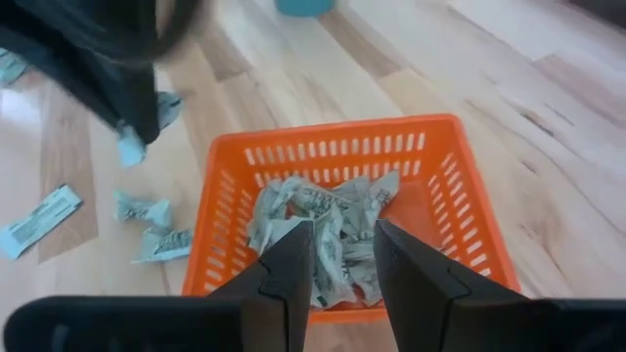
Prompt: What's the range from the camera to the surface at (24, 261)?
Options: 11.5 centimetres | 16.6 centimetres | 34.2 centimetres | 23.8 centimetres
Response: 23.8 centimetres

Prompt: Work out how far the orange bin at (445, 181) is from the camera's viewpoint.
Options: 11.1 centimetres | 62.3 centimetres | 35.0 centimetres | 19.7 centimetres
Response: 19.7 centimetres

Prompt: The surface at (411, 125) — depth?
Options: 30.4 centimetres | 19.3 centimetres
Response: 19.3 centimetres

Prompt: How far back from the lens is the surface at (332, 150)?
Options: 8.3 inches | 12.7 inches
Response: 8.3 inches

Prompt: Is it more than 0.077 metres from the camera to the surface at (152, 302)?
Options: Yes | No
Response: No

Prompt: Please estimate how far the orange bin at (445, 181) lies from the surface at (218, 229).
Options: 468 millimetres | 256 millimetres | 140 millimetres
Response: 140 millimetres

